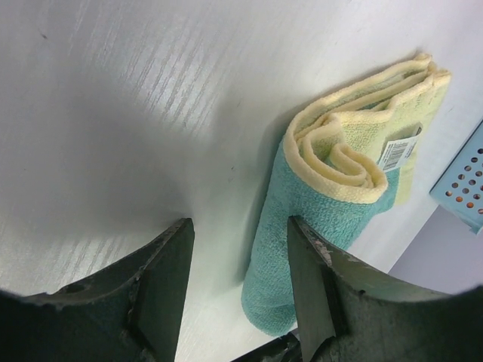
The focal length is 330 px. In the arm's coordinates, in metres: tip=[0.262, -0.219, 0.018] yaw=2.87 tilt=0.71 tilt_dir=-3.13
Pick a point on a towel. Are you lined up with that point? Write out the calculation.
Towel: pixel (330, 186)
Where the gripper would land if lowered straight down: (218, 206)
Offset right in the picture ≈ 0.028 m
Offset up in the picture ≈ 0.023 m
Picture right, in the arm's axes = (cos(yaw), sin(yaw)) = (cos(2.87), sin(2.87)) = (-0.963, 0.268)
Picture up, in the arm's axes = (-sin(yaw), cos(yaw)) = (-0.268, -0.963)
Move = offset right × picture right + offset up × picture up = 0.028 × (-0.963, 0.268) + 0.023 × (-0.268, -0.963) = (-0.033, -0.015) m
Goal = tip + move = (0.262, -0.219) + (-0.033, -0.015) = (0.229, -0.234) m
Length of the move = √((-0.033)² + (-0.015)²) = 0.036 m
Lined up (within 0.02 m)? 0.036 ≥ 0.02, so no
